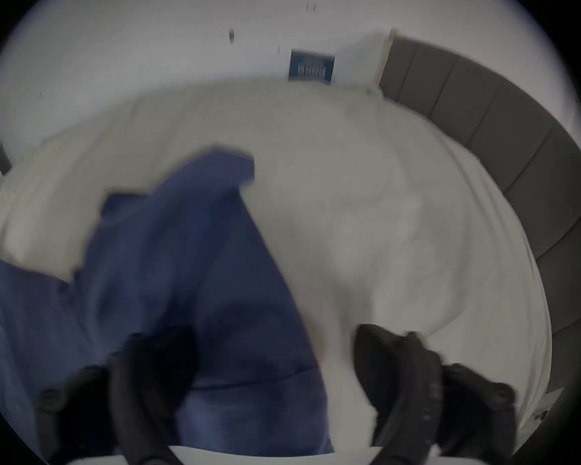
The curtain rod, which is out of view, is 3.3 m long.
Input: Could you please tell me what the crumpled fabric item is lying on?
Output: The crumpled fabric item is lying on a pale, cream-coloured sheet.
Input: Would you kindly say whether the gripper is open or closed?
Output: The gripper is open, with its two black fingers spread apart.
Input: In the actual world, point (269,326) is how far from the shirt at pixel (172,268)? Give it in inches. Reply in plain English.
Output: Around 2.4 inches, point to point.
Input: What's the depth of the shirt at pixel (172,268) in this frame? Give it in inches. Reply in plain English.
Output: The camera is 3.6 inches from the shirt at pixel (172,268).
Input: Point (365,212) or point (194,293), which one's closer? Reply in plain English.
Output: The closer one is point (194,293).
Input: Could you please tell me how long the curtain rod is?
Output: The curtain rod is 3.3 m long.
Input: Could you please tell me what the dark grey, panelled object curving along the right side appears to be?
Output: It appears to be a padded headboard or bed frame panel.
